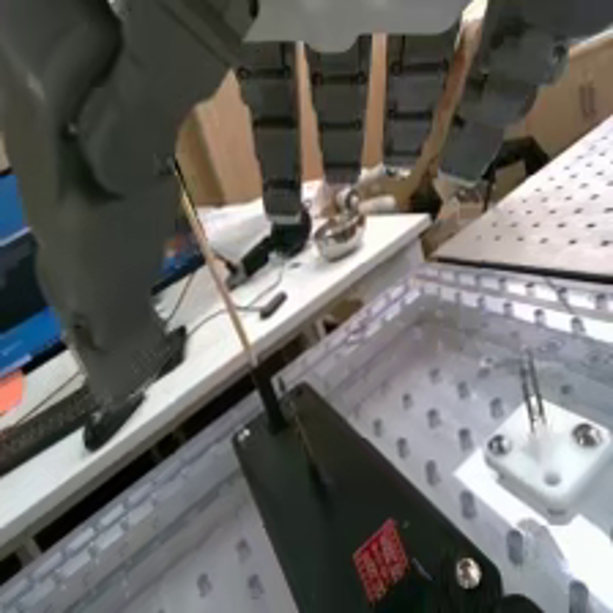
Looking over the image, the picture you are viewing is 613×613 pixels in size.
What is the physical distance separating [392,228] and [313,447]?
0.59 metres

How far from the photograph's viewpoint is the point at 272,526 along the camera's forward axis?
20.1cm

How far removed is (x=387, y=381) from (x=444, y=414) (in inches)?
2.22

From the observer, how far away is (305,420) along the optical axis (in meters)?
0.26

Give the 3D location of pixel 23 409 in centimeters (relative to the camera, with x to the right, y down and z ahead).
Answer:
(-74.3, 20.3, 96.1)

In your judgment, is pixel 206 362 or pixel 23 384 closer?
pixel 206 362

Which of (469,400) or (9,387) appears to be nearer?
(469,400)

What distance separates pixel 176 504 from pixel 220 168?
231.0 centimetres

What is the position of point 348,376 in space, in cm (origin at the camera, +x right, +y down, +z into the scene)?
(3.0, 4.2, 29.7)

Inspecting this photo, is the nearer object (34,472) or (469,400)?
(469,400)

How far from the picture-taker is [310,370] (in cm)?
33.0

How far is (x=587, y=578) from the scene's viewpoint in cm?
13.0

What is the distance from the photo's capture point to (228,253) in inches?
40.27

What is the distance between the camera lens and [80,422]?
2.264 feet

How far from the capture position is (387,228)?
2.580 feet

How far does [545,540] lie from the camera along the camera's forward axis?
145 mm

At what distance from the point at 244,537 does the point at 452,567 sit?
120 millimetres
